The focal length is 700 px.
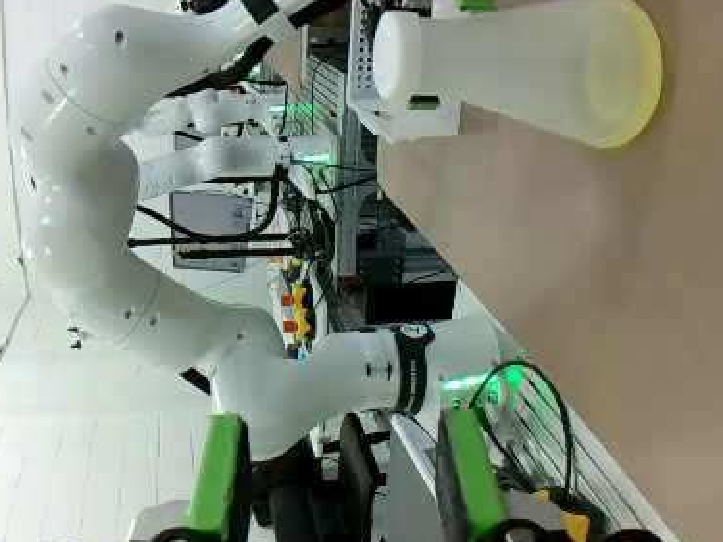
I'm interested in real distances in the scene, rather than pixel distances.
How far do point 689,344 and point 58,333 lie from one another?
4.345 m

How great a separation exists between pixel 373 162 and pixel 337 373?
1.181 meters

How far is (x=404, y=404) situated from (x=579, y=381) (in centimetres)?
44.3

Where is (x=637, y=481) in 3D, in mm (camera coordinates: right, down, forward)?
(191, 144, 440)

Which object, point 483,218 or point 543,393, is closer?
point 483,218

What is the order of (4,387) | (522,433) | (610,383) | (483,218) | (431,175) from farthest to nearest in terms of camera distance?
(4,387) → (522,433) → (431,175) → (483,218) → (610,383)

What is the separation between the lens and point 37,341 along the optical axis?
4055 millimetres

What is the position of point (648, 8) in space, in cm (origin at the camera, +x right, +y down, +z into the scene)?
(18.9, -16.9, 40.5)

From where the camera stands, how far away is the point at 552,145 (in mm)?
541

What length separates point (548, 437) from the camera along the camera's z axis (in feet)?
2.733

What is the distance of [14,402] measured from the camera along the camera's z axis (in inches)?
137.64

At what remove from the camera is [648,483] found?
1.394 ft

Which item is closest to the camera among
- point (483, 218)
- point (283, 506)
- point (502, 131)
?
point (502, 131)

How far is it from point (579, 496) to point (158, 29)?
669 mm

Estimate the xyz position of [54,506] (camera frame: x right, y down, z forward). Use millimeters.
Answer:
(-1411, 1100, 2885)

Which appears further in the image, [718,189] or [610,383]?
[610,383]

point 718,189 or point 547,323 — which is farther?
point 547,323

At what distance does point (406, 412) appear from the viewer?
3.100 feet

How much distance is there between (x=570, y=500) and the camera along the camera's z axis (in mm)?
740

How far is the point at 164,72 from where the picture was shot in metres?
0.595

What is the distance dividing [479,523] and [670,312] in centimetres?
34.6

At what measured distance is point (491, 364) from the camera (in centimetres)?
92.9

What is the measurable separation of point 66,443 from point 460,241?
10.330 feet
